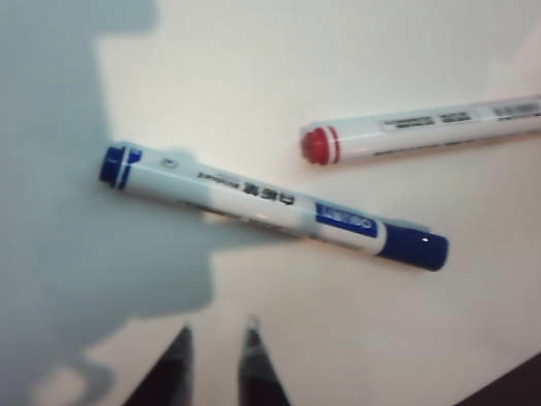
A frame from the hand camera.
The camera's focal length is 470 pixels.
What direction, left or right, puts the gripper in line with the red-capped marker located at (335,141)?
right
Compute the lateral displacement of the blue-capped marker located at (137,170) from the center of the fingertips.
35 millimeters left
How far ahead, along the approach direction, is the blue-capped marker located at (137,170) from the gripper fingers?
73 millimeters
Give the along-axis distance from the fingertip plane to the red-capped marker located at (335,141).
96 millimeters
